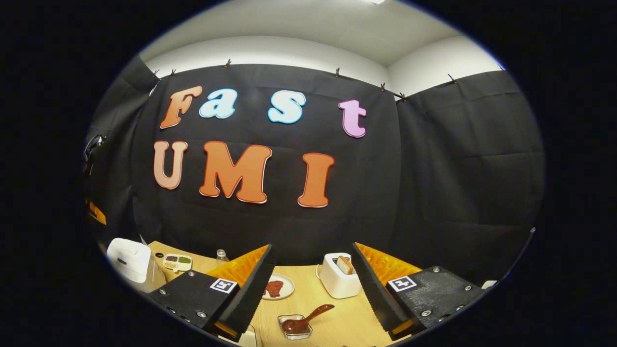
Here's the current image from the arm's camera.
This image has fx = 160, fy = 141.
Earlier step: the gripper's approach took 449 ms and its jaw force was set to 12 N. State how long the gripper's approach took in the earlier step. 449 ms
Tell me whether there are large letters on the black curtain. Yes, large colourful letters are fixed to the black curtain.
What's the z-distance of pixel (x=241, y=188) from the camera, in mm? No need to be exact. 711mm
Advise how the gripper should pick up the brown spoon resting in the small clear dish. Grip it by the raised end of its handle and lift slowly, so the dish doesn't tip and its contents don't spill.
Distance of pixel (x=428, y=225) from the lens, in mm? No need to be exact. 600mm
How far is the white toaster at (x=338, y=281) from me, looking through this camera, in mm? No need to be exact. 401mm
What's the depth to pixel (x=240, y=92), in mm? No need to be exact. 720mm
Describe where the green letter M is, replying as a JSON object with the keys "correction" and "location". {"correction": "The letter M is orange, not green.", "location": "On the black curtain, between the U and the I"}
